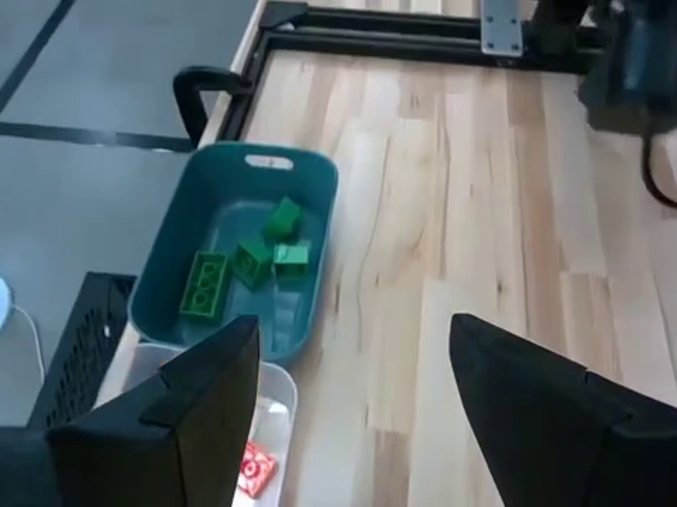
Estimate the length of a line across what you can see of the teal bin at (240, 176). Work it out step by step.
Real size ≈ 15.6 cm
Edge pixels: (158, 232), (321, 263)
Size in the image = sqrt((321 - 158)^2 + (263 - 232)^2) = 166 px
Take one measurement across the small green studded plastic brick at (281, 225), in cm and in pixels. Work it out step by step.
Real size ≈ 4.2 cm
Edge pixels: (274, 240), (294, 203)
Size in the image = sqrt((294 - 274)^2 + (240 - 203)^2) = 42 px
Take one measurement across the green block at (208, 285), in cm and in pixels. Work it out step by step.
Real size ≈ 3.9 cm
Edge pixels: (187, 281), (227, 290)
Size in the image = sqrt((227 - 187)^2 + (290 - 281)^2) = 41 px
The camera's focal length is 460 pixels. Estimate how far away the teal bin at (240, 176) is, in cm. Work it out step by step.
Distance from the camera = focal length * real size / size in the image = 460 * 15.6 / 166 = 43.2 cm
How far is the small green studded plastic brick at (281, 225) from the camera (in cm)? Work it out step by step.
Distance from the camera = focal length * real size / size in the image = 460 * 4.2 / 42 = 46.0 cm
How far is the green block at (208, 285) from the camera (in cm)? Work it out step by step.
Distance from the camera = focal length * real size / size in the image = 460 * 3.9 / 41 = 43.8 cm
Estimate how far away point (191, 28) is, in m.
2.10
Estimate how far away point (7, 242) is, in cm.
153.9
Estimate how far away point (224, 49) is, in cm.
200.1
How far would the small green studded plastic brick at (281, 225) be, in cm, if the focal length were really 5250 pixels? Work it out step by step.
Distance from the camera = focal length * real size / size in the image = 5250 * 4.2 / 42 = 525.0 cm
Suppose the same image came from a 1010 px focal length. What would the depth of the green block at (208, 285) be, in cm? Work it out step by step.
Distance from the camera = focal length * real size / size in the image = 1010 * 3.9 / 41 = 96.1 cm
